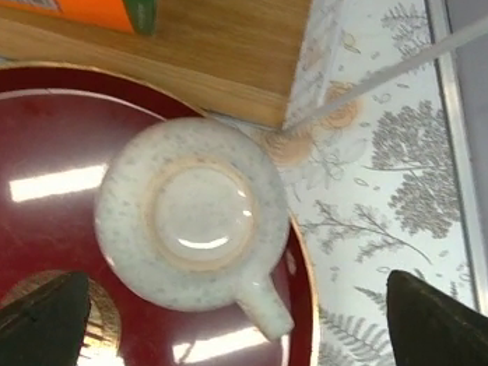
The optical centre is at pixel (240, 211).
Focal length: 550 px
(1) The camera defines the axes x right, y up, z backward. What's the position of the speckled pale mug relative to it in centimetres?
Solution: (-2.2, -0.3, -24.5)
